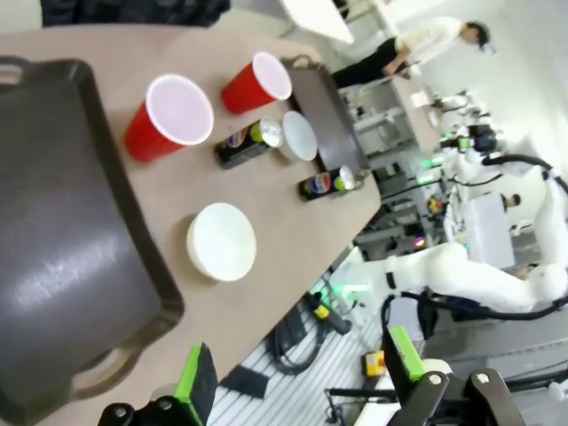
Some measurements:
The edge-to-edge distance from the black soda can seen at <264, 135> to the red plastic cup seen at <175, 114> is 80 millimeters.
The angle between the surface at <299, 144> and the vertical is 89 degrees.
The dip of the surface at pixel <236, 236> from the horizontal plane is 5 degrees.
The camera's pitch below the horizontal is 38 degrees.
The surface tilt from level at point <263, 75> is 2 degrees.
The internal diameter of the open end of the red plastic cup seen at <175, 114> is 88 millimeters.
